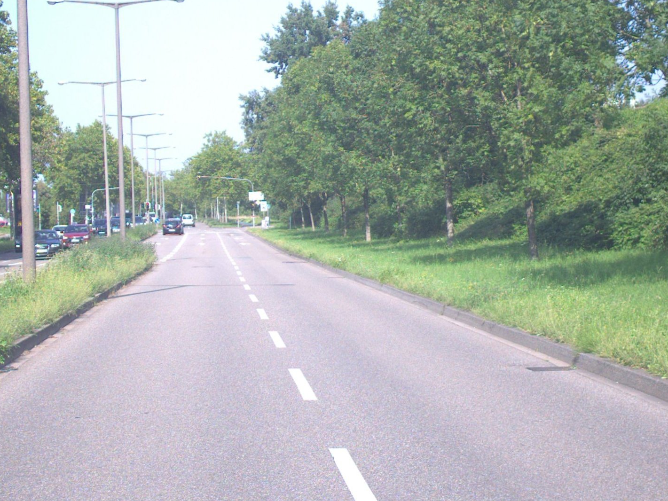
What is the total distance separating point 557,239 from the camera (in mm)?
48844

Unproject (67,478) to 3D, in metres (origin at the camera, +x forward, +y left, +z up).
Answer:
(9.89, 1.64, -1.39)

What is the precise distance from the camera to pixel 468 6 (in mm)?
39269

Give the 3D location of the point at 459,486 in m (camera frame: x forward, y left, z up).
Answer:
(9.58, -0.75, -1.39)

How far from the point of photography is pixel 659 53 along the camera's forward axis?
24788 mm

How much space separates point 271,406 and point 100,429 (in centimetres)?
193

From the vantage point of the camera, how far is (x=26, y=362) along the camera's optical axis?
1758 cm

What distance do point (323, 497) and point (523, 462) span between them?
6.13 feet

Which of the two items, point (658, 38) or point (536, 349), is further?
point (658, 38)

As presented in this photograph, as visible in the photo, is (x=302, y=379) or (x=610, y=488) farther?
(x=302, y=379)

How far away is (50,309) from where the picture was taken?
22.1m

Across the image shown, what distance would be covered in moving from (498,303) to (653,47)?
471cm

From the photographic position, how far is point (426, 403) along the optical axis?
45.7ft

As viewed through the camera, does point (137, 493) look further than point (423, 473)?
No

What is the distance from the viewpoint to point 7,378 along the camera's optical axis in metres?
15.9

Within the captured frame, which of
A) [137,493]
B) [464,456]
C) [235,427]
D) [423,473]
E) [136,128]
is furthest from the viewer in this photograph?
[136,128]

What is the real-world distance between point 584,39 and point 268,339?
24.9ft

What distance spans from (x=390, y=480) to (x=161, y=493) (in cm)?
143

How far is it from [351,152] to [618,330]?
2053 inches

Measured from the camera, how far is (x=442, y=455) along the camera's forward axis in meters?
10.8

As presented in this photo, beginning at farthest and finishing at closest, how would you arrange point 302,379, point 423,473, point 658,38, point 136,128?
point 136,128, point 658,38, point 302,379, point 423,473

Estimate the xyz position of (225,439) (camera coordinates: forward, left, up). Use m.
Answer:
(11.65, 0.78, -1.36)

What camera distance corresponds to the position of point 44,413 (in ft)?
43.1
